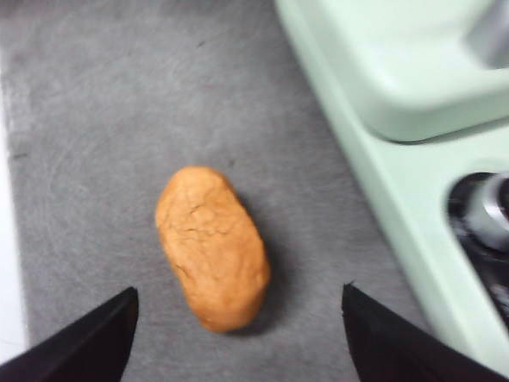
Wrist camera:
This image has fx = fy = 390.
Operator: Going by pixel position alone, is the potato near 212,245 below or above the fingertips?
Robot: above
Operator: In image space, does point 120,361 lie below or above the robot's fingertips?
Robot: below
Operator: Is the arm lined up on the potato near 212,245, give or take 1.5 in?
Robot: yep
